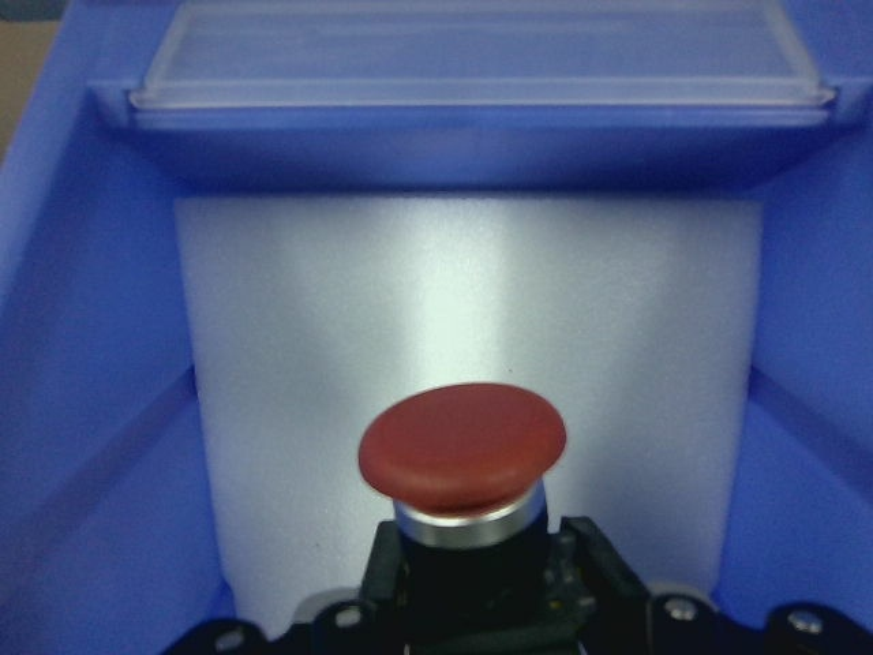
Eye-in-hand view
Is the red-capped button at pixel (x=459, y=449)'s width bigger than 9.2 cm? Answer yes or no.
no

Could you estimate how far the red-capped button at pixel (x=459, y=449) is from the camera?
Roughly 5.0 in from the viewpoint.

